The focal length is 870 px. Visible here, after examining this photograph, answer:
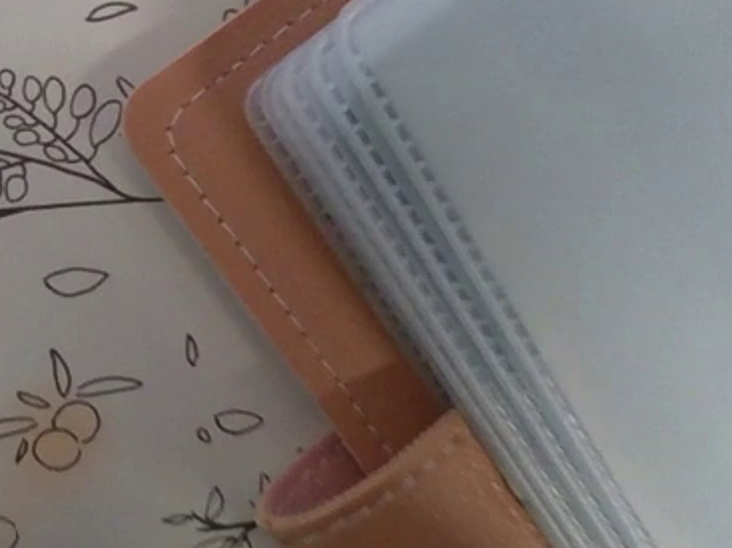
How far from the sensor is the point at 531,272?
0.284ft

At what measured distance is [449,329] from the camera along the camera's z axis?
0.087 m

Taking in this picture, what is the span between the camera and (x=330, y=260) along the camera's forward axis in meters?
0.087

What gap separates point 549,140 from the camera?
0.085m

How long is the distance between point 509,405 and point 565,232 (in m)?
0.018

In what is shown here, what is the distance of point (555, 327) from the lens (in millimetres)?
88

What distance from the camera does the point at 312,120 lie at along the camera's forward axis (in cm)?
8.1

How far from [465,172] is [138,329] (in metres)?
0.037

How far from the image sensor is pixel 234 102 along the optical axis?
8.5cm

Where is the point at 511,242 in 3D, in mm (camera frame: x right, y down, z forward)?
(13, -3, 85)

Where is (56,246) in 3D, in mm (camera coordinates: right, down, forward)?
(-32, -3, 87)

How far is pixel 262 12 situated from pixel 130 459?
0.160 feet

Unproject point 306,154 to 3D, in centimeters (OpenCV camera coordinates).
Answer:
(-0.6, -1.1, 8.2)

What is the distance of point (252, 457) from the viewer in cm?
9.6

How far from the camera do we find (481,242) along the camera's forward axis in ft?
0.278

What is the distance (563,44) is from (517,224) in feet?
0.054

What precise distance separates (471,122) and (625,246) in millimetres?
20
